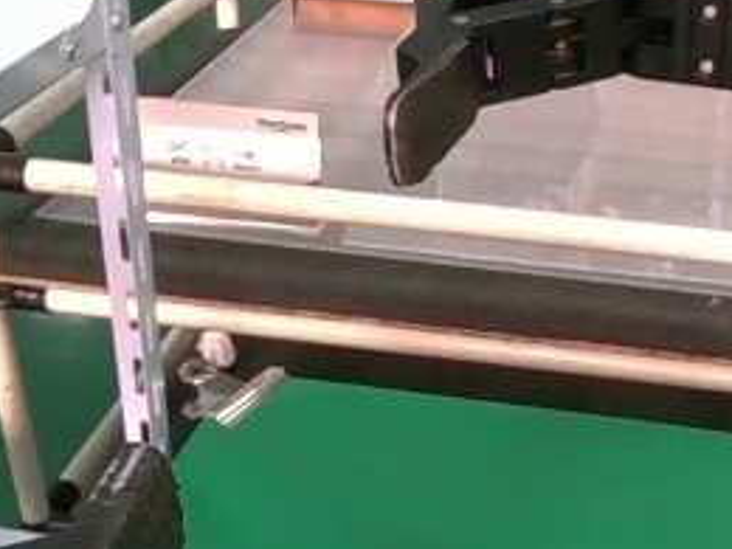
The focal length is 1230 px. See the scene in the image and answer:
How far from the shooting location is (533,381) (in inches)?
39.03

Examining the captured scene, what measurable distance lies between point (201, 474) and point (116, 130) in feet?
0.66

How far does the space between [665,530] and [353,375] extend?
391 mm

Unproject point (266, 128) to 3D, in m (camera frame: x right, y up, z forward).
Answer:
(-0.081, 0.121, 1.079)

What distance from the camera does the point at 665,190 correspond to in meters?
1.11

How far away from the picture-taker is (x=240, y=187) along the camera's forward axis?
40.23 inches

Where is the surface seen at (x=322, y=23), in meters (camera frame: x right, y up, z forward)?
(-0.046, 0.292, 1.513)

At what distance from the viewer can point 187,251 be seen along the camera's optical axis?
41.47 inches

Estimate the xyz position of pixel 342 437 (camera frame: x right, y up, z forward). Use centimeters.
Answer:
(-1.3, -10.3, 76.6)

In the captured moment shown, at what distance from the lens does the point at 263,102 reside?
1245 millimetres

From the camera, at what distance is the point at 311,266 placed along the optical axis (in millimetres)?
1029

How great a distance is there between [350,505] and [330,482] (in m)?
0.03

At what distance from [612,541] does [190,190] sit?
499 mm

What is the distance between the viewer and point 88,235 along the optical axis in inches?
43.33

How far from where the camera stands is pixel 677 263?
1010 mm

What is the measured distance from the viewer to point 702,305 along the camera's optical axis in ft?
3.16
